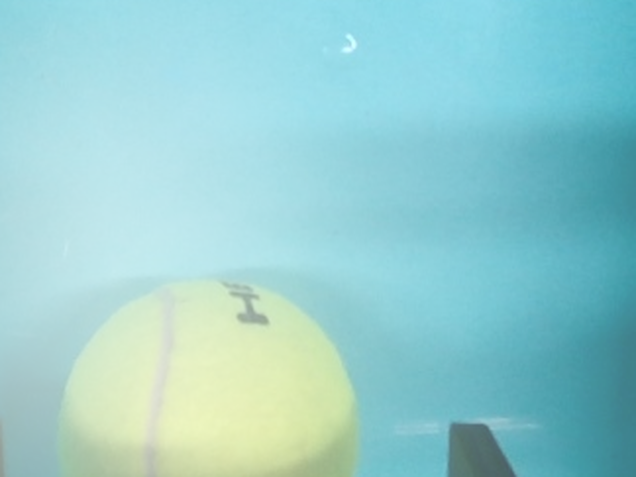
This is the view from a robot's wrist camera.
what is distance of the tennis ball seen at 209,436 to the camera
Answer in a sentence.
From the viewpoint of this photo, the tennis ball seen at 209,436 is 14.3 cm away.
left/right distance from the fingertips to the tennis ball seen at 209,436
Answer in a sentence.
The arm's lateral step to align the jaws with the tennis ball seen at 209,436 is 0.3 cm to the left.
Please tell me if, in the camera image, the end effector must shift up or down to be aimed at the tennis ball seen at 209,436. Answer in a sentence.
Judging by the wrist camera, the tool tip reaches alignment with the tennis ball seen at 209,436 by moving up.
